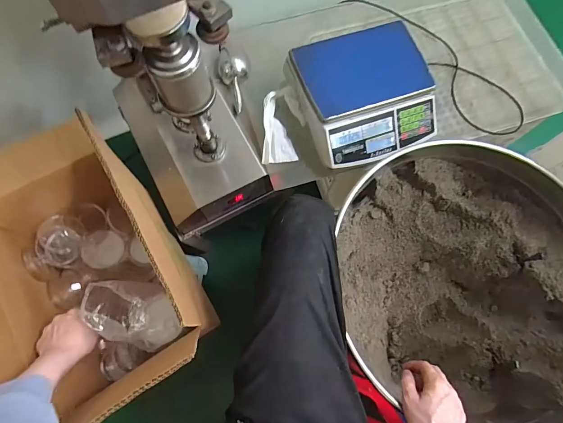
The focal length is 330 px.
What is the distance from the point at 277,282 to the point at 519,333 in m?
0.53

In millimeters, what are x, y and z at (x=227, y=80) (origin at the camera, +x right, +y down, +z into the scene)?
(-137, -334, 839)

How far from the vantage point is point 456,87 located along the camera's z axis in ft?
2.86

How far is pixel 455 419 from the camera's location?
47.1 centimetres

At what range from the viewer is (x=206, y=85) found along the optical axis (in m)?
0.57

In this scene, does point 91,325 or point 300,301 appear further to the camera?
point 91,325

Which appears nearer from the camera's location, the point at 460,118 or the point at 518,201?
the point at 518,201

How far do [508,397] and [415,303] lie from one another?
0.22m

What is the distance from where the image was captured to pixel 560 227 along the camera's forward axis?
65.4cm

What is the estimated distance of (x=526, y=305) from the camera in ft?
2.14

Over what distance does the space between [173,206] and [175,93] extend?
282 millimetres

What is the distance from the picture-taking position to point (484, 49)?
36.64 inches

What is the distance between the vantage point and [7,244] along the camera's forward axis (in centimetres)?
63.3

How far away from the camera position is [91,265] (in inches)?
28.93

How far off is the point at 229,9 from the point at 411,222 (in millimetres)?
548

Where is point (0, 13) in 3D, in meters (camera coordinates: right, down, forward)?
(-0.671, -0.472, 0.787)

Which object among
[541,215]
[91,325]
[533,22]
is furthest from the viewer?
[533,22]

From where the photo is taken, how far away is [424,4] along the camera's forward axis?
98.2 cm

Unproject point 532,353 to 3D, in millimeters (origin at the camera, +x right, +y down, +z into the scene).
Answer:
(480, 271, 631)

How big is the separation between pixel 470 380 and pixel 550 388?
141 mm

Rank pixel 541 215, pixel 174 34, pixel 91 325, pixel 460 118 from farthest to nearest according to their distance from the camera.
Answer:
pixel 460 118 → pixel 541 215 → pixel 91 325 → pixel 174 34

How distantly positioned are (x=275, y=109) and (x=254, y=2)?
720 mm
